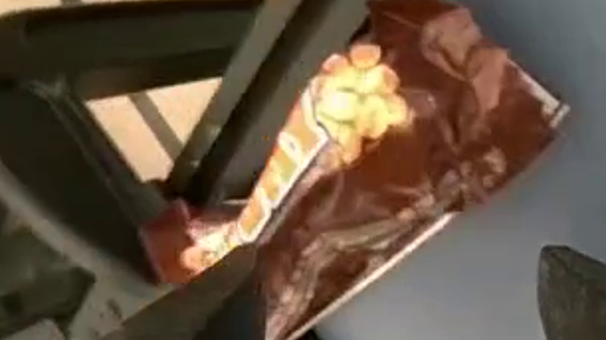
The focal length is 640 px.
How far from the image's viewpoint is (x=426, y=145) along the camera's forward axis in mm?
93

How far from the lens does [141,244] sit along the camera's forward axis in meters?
0.147

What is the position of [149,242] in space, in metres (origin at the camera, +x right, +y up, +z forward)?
(-0.032, -0.015, 0.136)

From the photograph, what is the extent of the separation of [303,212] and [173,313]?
3.1 centimetres

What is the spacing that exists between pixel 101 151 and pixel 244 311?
82 millimetres

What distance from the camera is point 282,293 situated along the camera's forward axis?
11.1 centimetres

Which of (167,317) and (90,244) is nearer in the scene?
(167,317)

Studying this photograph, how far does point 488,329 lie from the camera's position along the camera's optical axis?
0.393ft

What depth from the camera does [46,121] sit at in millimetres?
156

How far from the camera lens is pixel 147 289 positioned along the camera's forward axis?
14.5 cm

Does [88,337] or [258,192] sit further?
[88,337]

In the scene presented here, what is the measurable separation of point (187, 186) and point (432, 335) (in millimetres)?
64

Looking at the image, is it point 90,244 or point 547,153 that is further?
point 90,244

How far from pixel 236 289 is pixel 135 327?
0.015 metres

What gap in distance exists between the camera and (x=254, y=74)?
4.98 inches

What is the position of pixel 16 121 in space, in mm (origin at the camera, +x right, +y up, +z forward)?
(-66, 11, 154)

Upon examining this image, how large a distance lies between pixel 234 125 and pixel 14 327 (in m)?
1.647

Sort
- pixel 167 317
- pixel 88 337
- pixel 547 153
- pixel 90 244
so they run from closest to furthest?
pixel 167 317 < pixel 547 153 < pixel 90 244 < pixel 88 337

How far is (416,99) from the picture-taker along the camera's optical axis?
92 millimetres

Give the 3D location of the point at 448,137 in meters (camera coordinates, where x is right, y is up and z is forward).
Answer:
(0.021, 0.005, 0.093)

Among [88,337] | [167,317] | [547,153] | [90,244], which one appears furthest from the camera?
[88,337]

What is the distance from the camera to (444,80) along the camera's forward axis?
0.091 metres
